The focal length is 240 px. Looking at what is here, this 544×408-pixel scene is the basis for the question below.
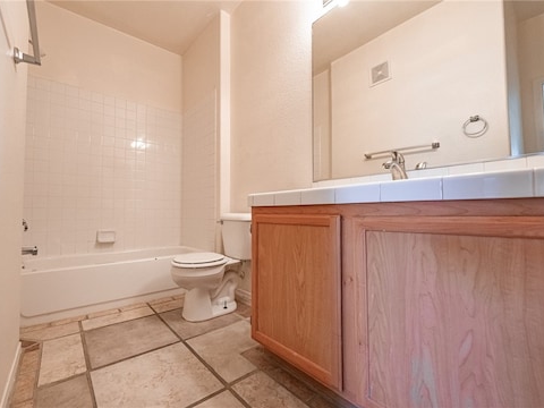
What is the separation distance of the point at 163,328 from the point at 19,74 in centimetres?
152

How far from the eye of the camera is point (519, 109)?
106 cm

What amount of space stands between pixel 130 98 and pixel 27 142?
975 mm

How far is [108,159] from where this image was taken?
84.2 inches

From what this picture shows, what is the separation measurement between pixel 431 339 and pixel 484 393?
0.42 ft

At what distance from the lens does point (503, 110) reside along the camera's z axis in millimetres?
1096

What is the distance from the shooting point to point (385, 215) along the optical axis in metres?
0.77

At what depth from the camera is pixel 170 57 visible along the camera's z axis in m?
2.57

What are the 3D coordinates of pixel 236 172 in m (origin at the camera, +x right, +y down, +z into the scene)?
(-0.34, -0.28, 2.13)

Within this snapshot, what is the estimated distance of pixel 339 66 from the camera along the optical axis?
1.57m

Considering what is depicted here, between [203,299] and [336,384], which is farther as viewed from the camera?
[203,299]

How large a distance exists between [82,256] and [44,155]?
92 centimetres

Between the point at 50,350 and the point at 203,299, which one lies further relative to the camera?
the point at 203,299

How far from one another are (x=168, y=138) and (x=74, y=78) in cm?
95

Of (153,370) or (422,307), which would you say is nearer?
(422,307)

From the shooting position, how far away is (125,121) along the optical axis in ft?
7.37

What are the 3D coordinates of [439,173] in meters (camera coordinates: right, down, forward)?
(0.74, -0.14, 1.22)

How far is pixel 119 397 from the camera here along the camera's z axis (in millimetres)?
882

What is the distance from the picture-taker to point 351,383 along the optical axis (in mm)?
822

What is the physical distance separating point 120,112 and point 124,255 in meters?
1.41

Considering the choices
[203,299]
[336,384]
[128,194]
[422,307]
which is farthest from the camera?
[128,194]

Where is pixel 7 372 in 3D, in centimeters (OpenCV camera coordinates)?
(-101, 64, 79)

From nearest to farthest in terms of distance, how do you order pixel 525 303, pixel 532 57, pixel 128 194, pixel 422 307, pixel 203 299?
pixel 525 303
pixel 422 307
pixel 532 57
pixel 203 299
pixel 128 194
